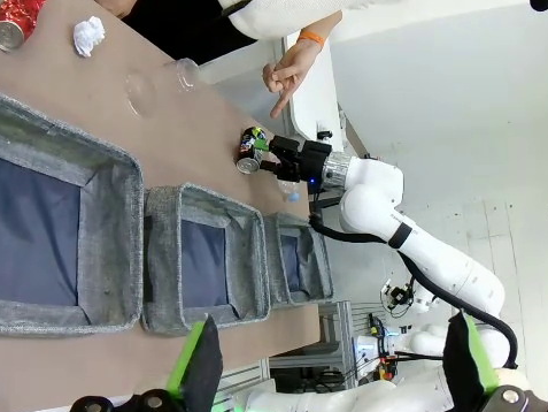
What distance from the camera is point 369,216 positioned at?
2.801ft

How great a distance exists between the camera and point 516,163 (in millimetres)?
3098

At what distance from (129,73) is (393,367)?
225.3cm

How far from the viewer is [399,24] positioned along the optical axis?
6.817 ft

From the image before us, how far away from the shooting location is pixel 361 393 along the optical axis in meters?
0.953

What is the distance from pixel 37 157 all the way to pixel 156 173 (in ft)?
0.830

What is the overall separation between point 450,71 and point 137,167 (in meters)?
2.472

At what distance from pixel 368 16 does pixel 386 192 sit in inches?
60.88

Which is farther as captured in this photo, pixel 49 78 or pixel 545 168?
pixel 545 168

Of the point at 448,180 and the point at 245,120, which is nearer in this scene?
the point at 245,120

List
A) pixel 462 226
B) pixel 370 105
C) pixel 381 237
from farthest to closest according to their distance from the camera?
pixel 462 226
pixel 370 105
pixel 381 237

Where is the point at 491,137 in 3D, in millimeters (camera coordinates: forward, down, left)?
(3221, -602, -1852)

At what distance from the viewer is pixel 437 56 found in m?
2.321

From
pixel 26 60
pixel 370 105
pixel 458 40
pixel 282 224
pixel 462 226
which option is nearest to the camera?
pixel 26 60

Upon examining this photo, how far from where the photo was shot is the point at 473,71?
2440mm

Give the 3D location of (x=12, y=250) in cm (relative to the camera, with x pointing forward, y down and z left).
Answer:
(41.6, 4.8, 30.4)

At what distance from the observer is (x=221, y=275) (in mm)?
807

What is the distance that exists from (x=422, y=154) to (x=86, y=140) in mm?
3368

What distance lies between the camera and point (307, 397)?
996 millimetres

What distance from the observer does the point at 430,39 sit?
2.167m

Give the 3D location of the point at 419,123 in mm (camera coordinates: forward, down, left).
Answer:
(3115, -656, -1141)

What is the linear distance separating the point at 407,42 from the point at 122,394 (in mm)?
2290

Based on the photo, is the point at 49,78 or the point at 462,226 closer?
the point at 49,78
